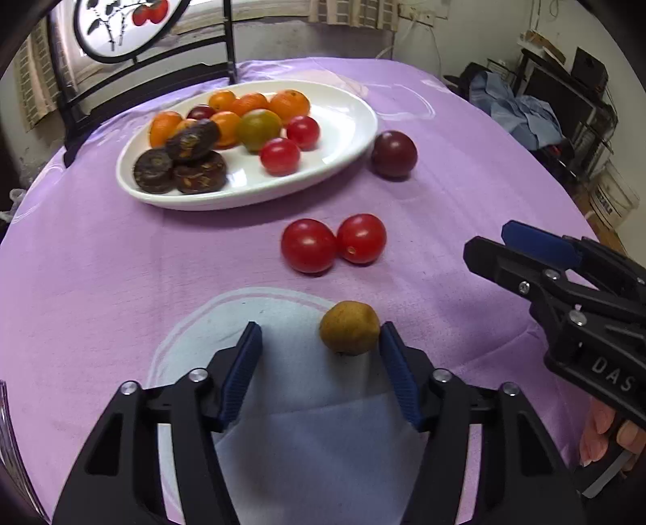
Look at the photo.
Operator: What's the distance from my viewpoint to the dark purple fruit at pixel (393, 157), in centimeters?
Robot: 17.9 centimeters.
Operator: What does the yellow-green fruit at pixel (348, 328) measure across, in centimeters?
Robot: 2.8 centimeters.
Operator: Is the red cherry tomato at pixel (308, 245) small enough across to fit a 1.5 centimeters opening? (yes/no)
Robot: No.
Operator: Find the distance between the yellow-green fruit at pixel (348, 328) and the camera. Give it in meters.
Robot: 0.109 meters.
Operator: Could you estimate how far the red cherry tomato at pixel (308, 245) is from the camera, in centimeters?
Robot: 13.1 centimeters.
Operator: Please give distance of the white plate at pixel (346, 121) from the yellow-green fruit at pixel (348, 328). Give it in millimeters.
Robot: 217 millimeters.
